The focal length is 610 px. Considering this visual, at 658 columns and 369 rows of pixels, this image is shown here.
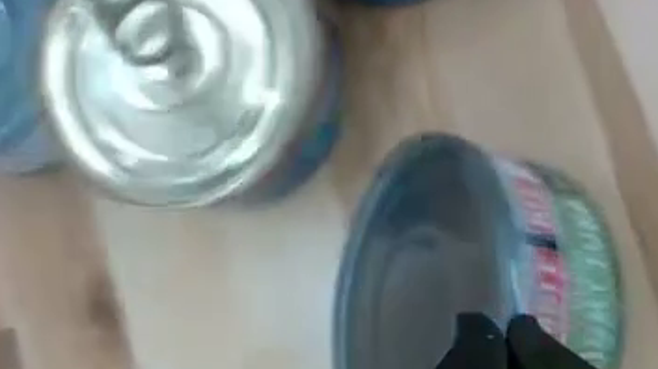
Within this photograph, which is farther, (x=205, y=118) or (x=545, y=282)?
(x=205, y=118)

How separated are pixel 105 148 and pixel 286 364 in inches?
3.44

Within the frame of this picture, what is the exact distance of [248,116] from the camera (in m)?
0.175

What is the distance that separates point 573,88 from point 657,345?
85 millimetres

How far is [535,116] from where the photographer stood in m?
0.188

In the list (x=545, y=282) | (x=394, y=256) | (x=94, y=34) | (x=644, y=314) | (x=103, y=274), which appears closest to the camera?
(x=545, y=282)

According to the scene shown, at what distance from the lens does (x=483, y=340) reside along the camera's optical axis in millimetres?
89

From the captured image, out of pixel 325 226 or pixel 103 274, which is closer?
pixel 325 226

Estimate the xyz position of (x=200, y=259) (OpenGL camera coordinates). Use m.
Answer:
(-0.043, -0.027, -0.220)

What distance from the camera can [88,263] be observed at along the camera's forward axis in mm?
234

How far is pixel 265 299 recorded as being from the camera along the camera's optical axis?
0.211 m

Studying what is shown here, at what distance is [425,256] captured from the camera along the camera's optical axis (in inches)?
5.42

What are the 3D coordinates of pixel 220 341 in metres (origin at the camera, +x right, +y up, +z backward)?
(-0.036, -0.055, -0.214)

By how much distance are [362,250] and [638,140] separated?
0.097m

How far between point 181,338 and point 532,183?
0.141 m

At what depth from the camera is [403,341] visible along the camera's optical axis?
13.9cm

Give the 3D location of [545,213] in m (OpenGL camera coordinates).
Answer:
(0.047, -0.006, -0.126)

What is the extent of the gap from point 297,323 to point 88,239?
0.084 metres

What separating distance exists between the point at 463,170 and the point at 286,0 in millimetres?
75

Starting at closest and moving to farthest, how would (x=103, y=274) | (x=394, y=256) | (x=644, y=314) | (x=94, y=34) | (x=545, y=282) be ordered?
(x=545, y=282) → (x=394, y=256) → (x=644, y=314) → (x=94, y=34) → (x=103, y=274)

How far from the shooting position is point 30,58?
19.5cm

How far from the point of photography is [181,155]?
179mm

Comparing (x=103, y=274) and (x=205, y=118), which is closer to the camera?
(x=205, y=118)
